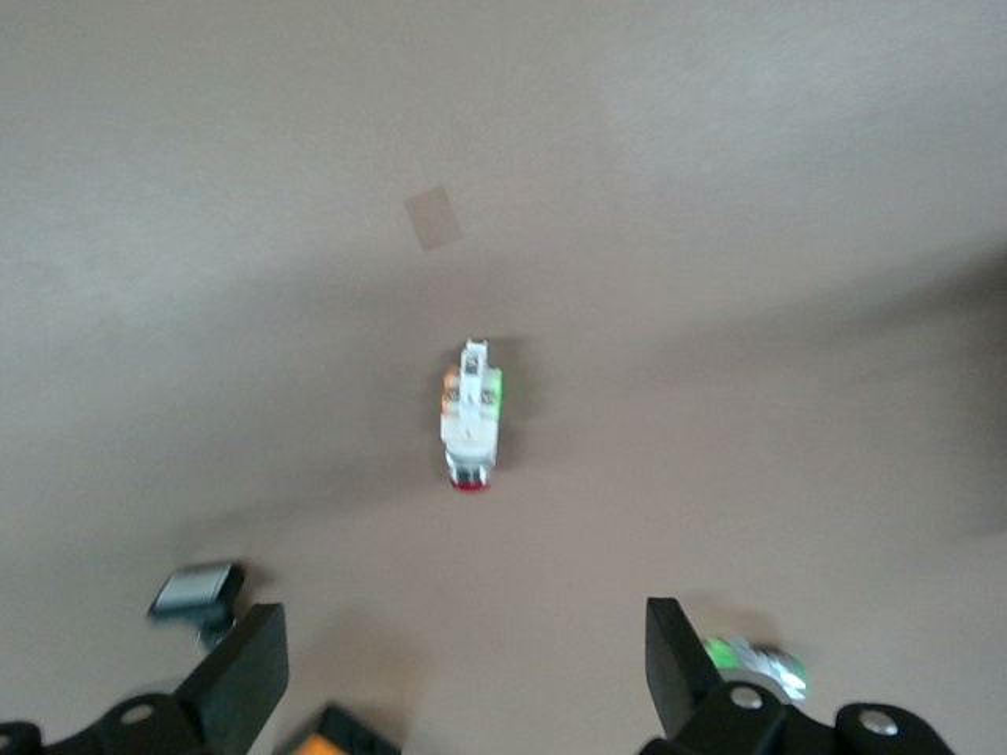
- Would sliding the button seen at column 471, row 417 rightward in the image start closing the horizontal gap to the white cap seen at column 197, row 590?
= no
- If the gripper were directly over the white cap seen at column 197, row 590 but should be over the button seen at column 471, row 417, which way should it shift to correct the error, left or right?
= right
